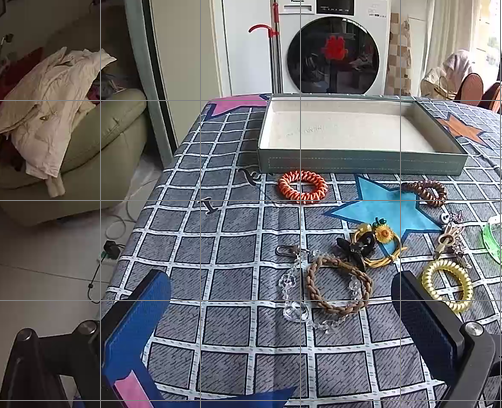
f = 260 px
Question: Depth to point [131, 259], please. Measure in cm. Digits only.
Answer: 24.7

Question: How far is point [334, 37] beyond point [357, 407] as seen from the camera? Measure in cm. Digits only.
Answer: 95.0

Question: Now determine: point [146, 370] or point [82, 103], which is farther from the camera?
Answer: point [82, 103]

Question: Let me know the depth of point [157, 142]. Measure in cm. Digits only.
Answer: 126.3

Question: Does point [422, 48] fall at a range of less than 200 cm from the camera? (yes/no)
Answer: Yes.

